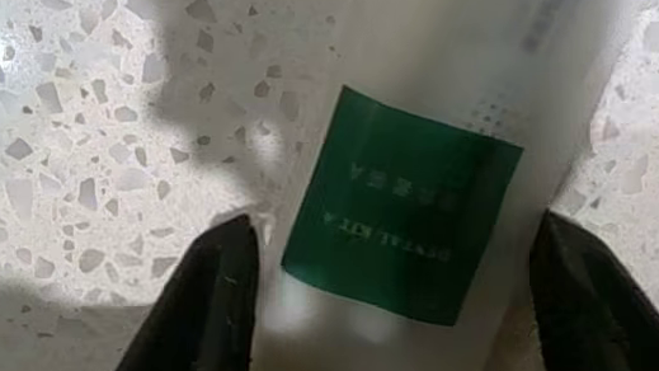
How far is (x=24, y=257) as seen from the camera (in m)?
0.140

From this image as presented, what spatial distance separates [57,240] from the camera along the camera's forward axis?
0.457ft

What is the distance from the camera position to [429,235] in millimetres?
129

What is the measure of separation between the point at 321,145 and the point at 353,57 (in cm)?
1.4

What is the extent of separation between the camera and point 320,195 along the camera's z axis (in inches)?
5.19

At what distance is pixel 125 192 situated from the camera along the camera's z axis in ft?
0.448

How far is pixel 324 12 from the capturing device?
128 millimetres

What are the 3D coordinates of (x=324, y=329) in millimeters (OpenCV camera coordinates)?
(-1, 24, 136)

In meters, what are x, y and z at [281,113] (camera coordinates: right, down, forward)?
(-0.008, -0.011, 0.132)

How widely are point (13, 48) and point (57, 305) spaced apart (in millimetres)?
43

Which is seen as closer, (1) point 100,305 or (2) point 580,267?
(2) point 580,267

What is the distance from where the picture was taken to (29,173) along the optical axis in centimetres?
13.7

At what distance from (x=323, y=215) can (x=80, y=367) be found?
52 millimetres

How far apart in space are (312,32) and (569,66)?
0.039 metres

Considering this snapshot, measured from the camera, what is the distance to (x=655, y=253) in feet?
0.425

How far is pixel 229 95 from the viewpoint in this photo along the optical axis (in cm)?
13.2

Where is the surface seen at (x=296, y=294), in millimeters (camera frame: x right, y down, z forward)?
(-6, 18, 137)

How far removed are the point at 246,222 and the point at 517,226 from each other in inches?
1.70

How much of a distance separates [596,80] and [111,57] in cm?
7.4
